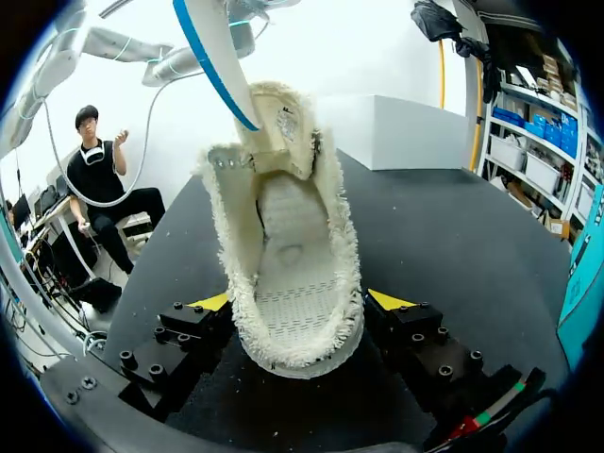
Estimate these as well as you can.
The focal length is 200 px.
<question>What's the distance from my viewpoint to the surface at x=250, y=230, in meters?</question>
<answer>0.149 meters</answer>
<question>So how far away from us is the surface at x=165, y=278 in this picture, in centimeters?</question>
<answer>14.9 centimeters</answer>
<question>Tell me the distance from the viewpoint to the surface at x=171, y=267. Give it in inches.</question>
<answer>6.3 inches</answer>
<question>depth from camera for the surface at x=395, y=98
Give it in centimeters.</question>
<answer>27.4 centimeters</answer>
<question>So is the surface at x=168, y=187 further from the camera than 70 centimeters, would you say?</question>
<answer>yes</answer>
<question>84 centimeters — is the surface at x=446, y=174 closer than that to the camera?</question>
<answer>yes</answer>
